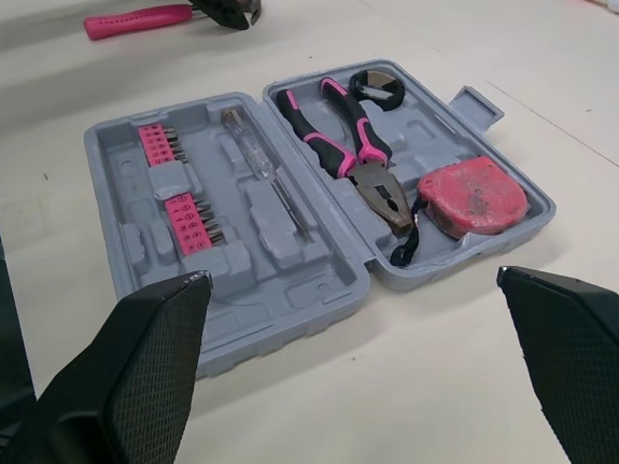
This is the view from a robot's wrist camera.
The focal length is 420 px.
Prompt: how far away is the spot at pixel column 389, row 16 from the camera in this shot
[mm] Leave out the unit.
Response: 485

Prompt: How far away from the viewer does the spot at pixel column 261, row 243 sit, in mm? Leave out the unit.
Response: 242

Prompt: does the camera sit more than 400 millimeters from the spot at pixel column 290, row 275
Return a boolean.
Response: false

